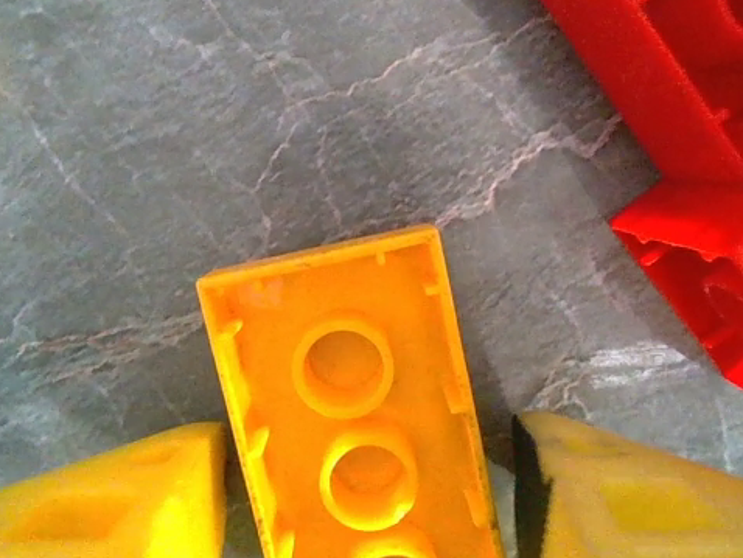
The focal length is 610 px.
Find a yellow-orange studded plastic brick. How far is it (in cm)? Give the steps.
Position in the image: (336, 344)
Edges: (239, 453), (472, 406)
Apparent size = sqrt((472 - 239)**2 + (453 - 406)**2) = 238 px
Physical size ~ 3.1 cm
Depth = focal length * physical size / apparent size = 610 * 3.1 / 238 = 7.9 cm
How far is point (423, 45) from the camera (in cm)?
8.9
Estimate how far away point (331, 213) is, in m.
0.091
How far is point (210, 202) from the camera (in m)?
0.090
